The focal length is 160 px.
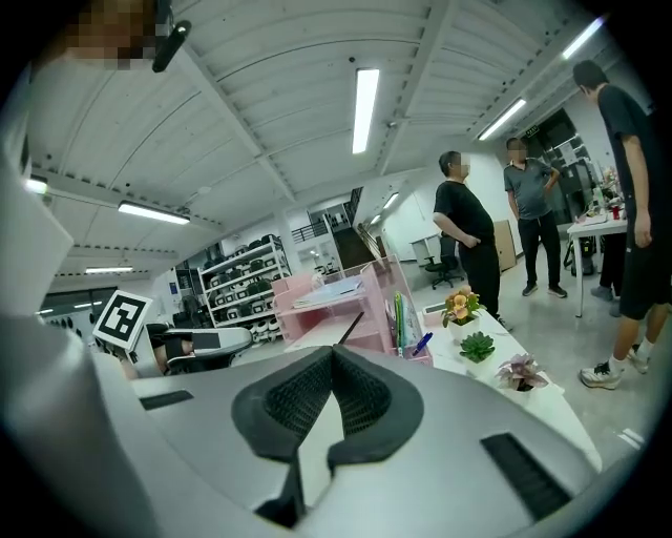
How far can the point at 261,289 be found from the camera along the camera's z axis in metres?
3.045

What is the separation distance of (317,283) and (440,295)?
8.654 ft

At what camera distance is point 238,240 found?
3750 mm

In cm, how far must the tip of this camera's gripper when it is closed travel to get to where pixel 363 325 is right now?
28.2

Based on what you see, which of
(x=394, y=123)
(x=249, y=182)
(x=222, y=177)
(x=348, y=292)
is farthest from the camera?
(x=249, y=182)

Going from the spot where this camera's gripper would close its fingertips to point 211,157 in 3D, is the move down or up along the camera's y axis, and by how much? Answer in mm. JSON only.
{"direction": "up", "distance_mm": 1487}

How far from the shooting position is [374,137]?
2.171 meters

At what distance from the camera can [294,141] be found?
6.108 feet

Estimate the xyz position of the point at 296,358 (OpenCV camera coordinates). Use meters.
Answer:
(-0.022, 0.055, 0.085)

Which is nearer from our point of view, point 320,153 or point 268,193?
point 320,153

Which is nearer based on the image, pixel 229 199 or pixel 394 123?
pixel 394 123

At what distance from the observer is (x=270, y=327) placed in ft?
9.527

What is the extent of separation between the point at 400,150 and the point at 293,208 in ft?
8.392

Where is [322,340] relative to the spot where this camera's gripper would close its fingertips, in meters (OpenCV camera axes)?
(-0.019, 0.116, 0.230)

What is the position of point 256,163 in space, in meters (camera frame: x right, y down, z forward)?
(-1.184, -1.559, 2.026)

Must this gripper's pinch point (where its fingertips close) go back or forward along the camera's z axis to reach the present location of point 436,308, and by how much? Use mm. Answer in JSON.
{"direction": "forward", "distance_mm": 447}

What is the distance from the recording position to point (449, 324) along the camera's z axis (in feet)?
1.241

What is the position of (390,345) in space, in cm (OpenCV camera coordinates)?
(13.1, 18.7, 34.0)

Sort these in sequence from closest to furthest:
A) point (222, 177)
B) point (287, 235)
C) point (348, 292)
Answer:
point (348, 292)
point (222, 177)
point (287, 235)

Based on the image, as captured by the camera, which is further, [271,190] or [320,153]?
[271,190]

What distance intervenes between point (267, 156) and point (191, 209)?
1912 mm

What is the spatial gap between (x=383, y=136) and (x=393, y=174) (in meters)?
1.137

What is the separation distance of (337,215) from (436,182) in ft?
9.226

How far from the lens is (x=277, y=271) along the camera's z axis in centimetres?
306.4

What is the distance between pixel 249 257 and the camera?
10.421 feet

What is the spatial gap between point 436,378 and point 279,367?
7.9cm

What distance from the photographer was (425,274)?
11.630ft
